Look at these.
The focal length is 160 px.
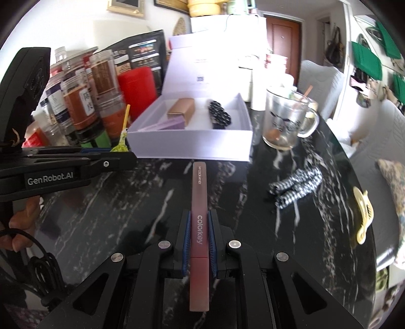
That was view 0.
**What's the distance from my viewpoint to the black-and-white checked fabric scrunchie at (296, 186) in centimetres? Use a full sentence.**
Measured from the camera, the black-and-white checked fabric scrunchie at (296, 186) is 18.9 cm away.

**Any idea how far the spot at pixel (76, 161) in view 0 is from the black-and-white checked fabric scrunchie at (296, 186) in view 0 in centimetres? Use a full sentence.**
The distance separating the spot at pixel (76, 161) in view 0 and the black-and-white checked fabric scrunchie at (296, 186) in view 0 is roughly 24.4 cm.

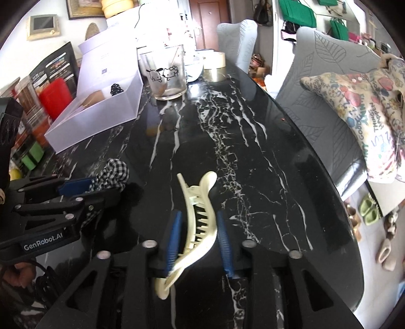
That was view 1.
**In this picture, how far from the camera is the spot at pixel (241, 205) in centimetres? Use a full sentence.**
The spot at pixel (241, 205) is at a depth of 13.5 cm.

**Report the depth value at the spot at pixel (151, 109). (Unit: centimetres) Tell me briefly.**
The spot at pixel (151, 109) sits 27.3 cm from the camera.

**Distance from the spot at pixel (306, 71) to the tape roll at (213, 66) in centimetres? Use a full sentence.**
The distance of the tape roll at (213, 66) from the spot at pixel (306, 71) is about 29.2 cm.

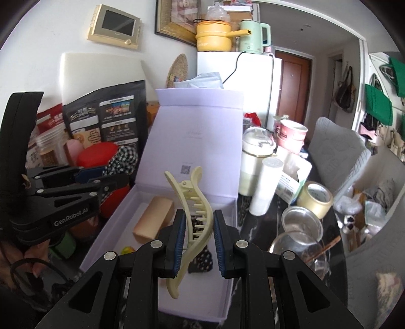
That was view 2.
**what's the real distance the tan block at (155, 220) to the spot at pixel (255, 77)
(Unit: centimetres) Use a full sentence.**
The straight-line distance between the tan block at (155, 220) and the spot at pixel (255, 77) is 87.2 cm.

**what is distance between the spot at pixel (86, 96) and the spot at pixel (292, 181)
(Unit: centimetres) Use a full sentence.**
The 3D distance between the spot at pixel (86, 96) and the spot at pixel (292, 181) comes to 54.4 cm.

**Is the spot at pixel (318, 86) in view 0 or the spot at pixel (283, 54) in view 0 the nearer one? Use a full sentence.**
Weighing the spot at pixel (318, 86) in view 0 against the spot at pixel (283, 54) in view 0 for camera distance, the nearer is the spot at pixel (318, 86) in view 0.

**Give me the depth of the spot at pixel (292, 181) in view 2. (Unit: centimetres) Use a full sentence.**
The distance between the lens and the spot at pixel (292, 181) in view 2 is 33.2 cm.

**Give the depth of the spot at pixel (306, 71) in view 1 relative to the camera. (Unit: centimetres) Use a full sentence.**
The camera sees the spot at pixel (306, 71) in view 1 at a depth of 29.7 cm.

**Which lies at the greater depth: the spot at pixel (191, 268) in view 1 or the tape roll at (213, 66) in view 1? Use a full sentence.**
Comparing how far the spot at pixel (191, 268) in view 1 and the tape roll at (213, 66) in view 1 are from the camera, the farther is the tape roll at (213, 66) in view 1.

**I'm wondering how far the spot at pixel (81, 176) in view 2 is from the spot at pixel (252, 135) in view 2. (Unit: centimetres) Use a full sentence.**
The spot at pixel (252, 135) in view 2 and the spot at pixel (81, 176) in view 2 are 32.2 cm apart.

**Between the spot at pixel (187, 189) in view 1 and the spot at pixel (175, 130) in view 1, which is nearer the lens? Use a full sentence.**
Of the spot at pixel (187, 189) in view 1 and the spot at pixel (175, 130) in view 1, the one nearer the lens is the spot at pixel (187, 189) in view 1.

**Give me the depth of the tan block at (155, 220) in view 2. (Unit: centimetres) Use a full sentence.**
From the lens, the tan block at (155, 220) in view 2 is about 26.8 cm away.

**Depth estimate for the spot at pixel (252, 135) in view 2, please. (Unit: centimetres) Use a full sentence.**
The spot at pixel (252, 135) in view 2 appears at a camera distance of 32.2 cm.

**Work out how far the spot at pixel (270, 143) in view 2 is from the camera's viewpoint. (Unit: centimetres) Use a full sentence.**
Relative to the camera, the spot at pixel (270, 143) in view 2 sits at a depth of 30.2 cm.

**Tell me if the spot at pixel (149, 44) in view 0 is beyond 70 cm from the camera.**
no

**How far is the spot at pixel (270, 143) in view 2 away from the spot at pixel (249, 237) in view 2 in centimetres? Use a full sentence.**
Going straight from the spot at pixel (270, 143) in view 2 to the spot at pixel (249, 237) in view 2 covers 19.9 cm.

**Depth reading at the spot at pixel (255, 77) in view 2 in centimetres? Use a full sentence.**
The picture puts the spot at pixel (255, 77) in view 2 at a depth of 72.2 cm.

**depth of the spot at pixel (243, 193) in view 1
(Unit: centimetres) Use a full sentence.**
The camera sees the spot at pixel (243, 193) in view 1 at a depth of 14.2 cm.

